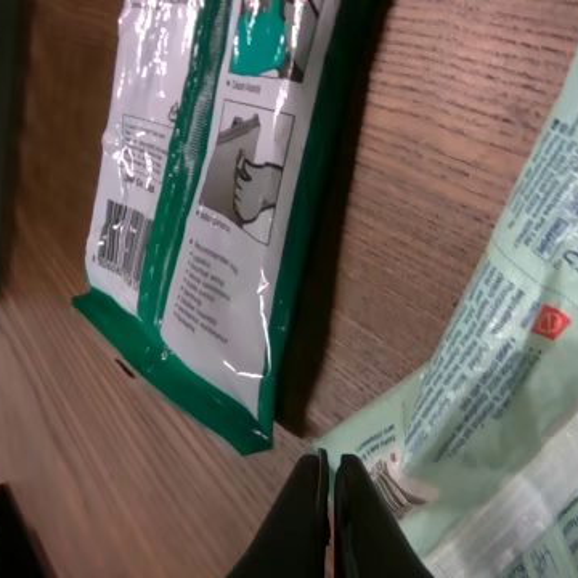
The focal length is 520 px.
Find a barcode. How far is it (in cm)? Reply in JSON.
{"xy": [127, 227], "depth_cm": 22.5}
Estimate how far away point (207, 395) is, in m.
0.19
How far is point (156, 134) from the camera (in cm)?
21.0
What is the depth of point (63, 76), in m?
0.30
